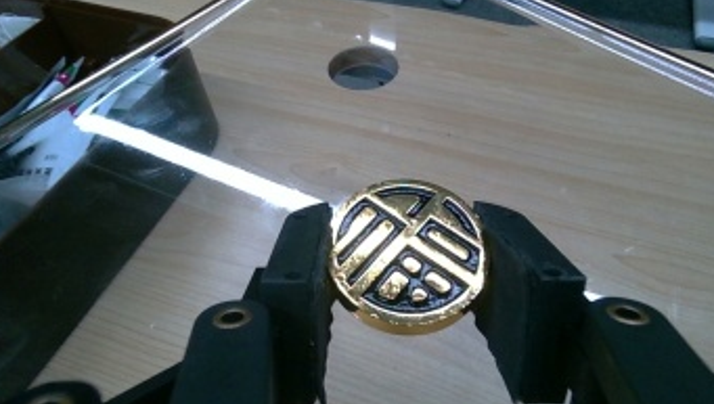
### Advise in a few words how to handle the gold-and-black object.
Hold by the rim, avoid scratching

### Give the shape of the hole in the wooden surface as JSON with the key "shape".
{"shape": "round"}

### Tell which is farther away: pixel (95,128) or the round gold-and-black knob located at (407,256).
pixel (95,128)

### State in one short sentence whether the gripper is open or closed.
The gripper is closed on an object.

### whats closer to the camera pixel (532,346) or pixel (627,158)
pixel (532,346)

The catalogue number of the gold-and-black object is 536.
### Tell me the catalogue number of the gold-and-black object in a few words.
Catalogue number 536

